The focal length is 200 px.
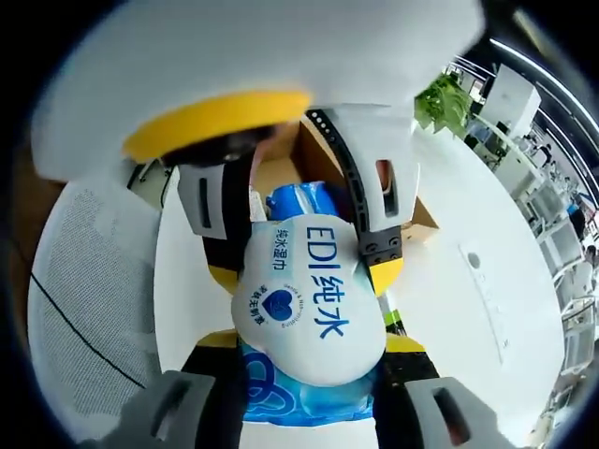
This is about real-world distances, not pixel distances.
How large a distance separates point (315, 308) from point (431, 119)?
599 mm

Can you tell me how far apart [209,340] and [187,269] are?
23.0 cm

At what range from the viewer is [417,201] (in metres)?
0.308

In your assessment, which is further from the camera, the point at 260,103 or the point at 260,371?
the point at 260,371

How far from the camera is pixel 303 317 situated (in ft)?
0.252

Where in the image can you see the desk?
[468, 309]

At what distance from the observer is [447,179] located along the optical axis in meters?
0.452

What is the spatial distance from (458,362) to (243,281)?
347 mm

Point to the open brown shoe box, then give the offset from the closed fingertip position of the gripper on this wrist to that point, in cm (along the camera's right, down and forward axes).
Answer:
(323, 150), offset (1.1, -20.2, 16.7)

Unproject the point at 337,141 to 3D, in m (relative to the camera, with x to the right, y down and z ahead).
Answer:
(0.009, -0.033, 0.059)

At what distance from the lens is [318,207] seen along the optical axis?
261 millimetres

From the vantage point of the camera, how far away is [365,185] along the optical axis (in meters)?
0.068

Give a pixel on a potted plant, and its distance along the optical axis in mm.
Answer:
[445, 103], 333 mm

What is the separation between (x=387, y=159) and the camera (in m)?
0.061

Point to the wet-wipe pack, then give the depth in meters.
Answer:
(309, 309), 0.079 meters

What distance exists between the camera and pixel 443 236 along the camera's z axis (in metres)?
0.336

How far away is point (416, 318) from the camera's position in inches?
9.81

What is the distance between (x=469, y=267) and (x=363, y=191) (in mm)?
390

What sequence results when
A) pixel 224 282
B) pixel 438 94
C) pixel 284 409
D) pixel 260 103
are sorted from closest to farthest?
pixel 260 103 → pixel 284 409 → pixel 224 282 → pixel 438 94

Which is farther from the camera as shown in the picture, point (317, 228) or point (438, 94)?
point (438, 94)

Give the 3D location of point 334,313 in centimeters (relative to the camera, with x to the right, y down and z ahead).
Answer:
(1.1, 3.1, 7.9)
